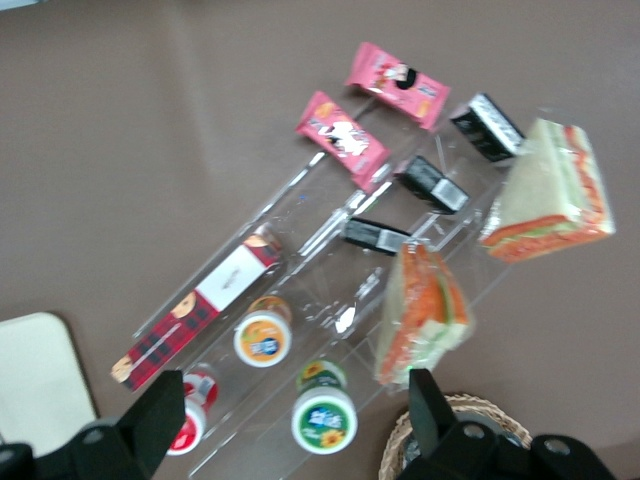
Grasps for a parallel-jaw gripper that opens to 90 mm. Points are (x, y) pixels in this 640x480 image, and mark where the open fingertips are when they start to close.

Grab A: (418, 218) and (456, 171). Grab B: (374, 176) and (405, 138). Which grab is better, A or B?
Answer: A

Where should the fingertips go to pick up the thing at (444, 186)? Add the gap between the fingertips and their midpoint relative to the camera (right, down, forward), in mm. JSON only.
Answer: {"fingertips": [[412, 205], [442, 167]], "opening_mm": 54, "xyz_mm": [115, -60, 432]}

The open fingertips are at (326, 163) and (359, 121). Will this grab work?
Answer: Yes

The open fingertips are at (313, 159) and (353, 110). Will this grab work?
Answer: Yes

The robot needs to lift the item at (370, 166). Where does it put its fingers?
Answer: [[324, 163], [359, 121]]

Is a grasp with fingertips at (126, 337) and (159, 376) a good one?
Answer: No

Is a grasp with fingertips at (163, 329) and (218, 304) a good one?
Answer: No

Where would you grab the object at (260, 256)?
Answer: [[183, 289], [218, 324]]

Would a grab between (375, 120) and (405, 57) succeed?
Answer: Yes

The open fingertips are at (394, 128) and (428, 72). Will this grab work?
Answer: Yes

